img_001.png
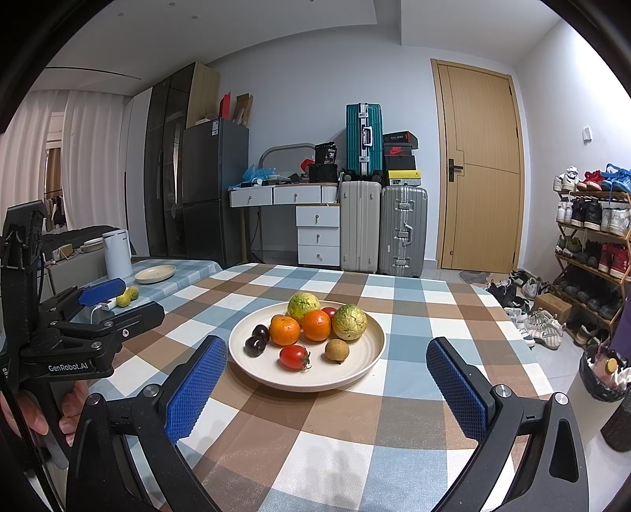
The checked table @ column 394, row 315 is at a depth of 0.406 metres.
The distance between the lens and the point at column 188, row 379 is 0.070 metres.
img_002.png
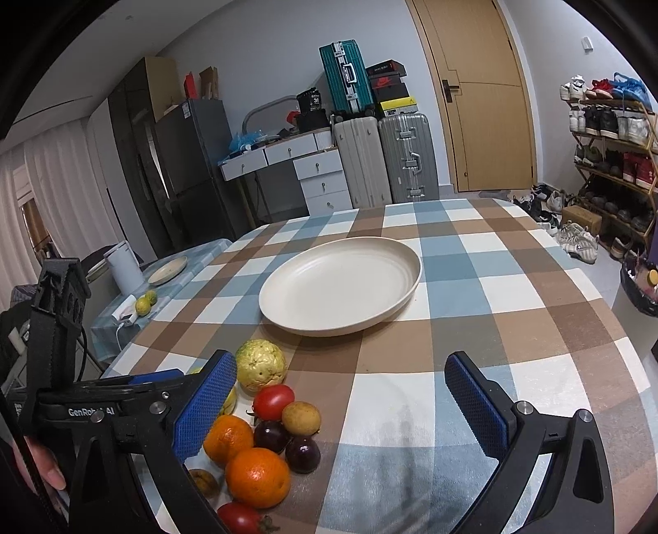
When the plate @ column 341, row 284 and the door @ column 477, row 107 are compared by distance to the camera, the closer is the plate.
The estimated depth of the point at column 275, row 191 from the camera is 2.414 metres.
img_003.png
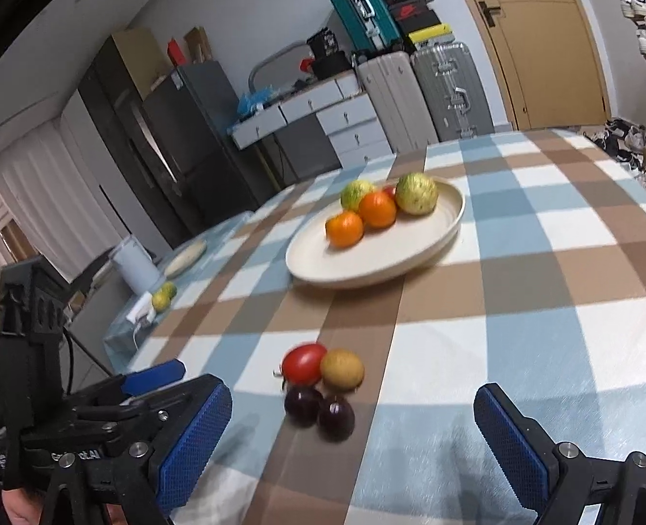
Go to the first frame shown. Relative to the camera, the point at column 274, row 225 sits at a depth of 2.643 metres.
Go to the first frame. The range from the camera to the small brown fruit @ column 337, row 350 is 0.277 metres.
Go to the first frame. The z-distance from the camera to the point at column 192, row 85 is 1.733 metres.
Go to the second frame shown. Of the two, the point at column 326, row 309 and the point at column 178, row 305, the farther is the point at column 178, row 305.
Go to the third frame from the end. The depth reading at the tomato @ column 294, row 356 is 0.259 metres.
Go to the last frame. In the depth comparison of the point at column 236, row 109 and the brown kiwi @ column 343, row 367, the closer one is the brown kiwi @ column 343, row 367.
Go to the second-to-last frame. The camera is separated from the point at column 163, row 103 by 1.508 metres.
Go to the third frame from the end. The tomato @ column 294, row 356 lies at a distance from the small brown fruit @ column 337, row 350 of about 0.053 metres.
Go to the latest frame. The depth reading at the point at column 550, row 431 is 0.098 metres.
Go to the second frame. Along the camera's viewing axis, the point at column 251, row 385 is 0.188 metres out.
